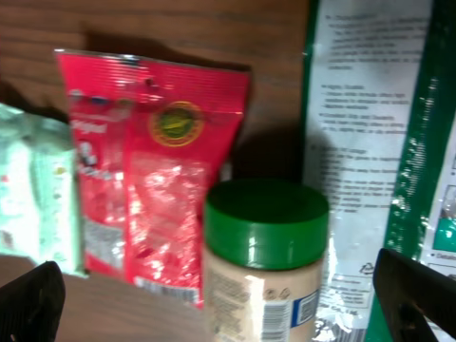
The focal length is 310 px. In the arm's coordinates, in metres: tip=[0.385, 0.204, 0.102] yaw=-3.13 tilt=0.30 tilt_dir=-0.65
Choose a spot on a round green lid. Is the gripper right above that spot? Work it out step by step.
Round green lid: at (265, 213)
Spot straight below the gripper: (237, 219)
Offset right in the picture ≈ 0.012 m
Offset up in the picture ≈ 0.001 m
Picture right, in the arm's axes = (cos(yaw), sin(yaw)) = (cos(-3.13), sin(-3.13)) = (-1.000, -0.012)
Picture up, in the arm's axes = (-sin(yaw), cos(yaw)) = (0.012, -1.000)
Move = offset right × picture right + offset up × picture up = 0.012 × (-1.000, -0.012) + 0.001 × (0.012, -1.000) = (-0.012, -0.001) m
Goal = tip + move = (0.385, 0.204) + (-0.012, -0.001) = (0.373, 0.203) m
Distance to move = √((-0.012)² + (-0.001)²) = 0.012 m
Lined up (within 0.02 m)? 0.012 < 0.02, so yes
